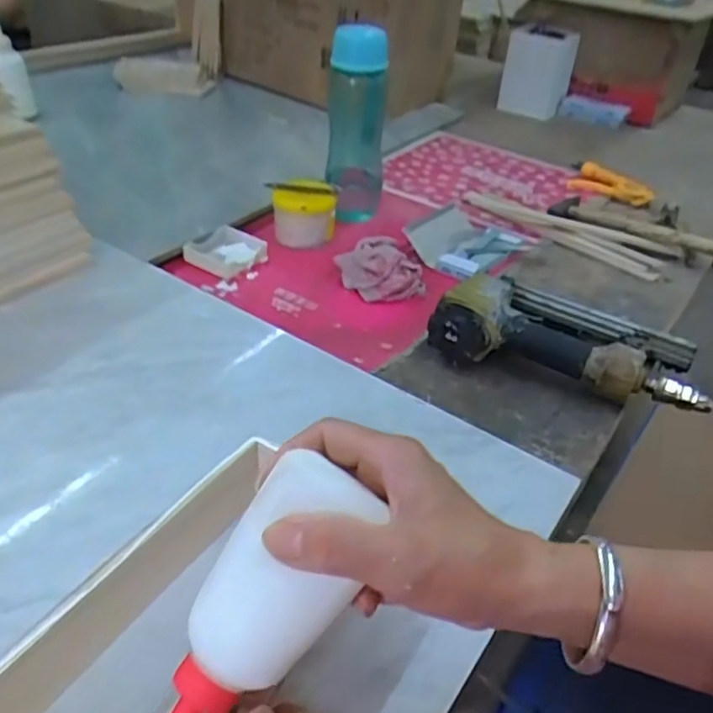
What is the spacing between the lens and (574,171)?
43.37 inches

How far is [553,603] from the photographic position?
28.2 cm

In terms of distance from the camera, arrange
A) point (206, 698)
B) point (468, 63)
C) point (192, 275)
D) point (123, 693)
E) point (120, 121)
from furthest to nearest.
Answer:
point (468, 63) > point (120, 121) > point (192, 275) > point (123, 693) > point (206, 698)

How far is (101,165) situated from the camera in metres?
0.988

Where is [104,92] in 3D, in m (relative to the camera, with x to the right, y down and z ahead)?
(-0.443, -0.465, 1.150)

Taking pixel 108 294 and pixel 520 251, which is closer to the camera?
pixel 108 294

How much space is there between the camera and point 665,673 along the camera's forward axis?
30.7 centimetres

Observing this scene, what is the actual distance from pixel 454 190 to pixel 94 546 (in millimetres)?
772

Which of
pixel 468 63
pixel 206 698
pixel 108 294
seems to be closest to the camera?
pixel 206 698

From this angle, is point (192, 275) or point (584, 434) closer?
point (584, 434)

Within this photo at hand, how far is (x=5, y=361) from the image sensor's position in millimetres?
576

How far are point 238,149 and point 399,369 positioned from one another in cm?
57.9

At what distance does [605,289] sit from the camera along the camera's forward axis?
0.803 metres

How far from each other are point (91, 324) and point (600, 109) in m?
1.192

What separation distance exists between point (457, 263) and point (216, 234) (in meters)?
0.308

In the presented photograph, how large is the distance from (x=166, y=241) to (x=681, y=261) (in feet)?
2.176

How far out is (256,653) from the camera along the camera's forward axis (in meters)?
0.280

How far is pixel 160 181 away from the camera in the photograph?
947mm

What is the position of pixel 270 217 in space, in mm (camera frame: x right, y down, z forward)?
(-112, -181, 851)

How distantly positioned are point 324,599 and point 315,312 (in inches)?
18.35

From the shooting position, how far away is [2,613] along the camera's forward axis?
0.397m

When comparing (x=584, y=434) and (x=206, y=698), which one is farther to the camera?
(x=584, y=434)

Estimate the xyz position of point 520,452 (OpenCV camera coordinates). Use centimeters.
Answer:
(13.7, 8.0, 54.5)
